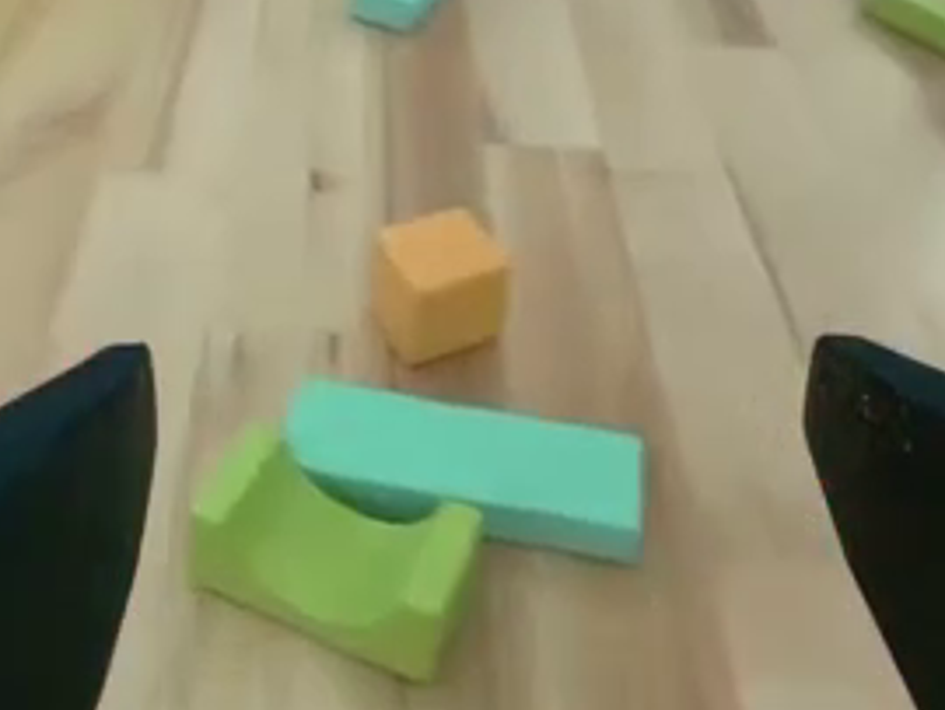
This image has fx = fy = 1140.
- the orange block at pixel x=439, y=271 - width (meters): 0.041
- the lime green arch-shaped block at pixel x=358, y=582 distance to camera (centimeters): 26.1
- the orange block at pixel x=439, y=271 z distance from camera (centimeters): 31.6
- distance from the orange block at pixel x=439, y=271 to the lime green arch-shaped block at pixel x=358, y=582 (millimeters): 90
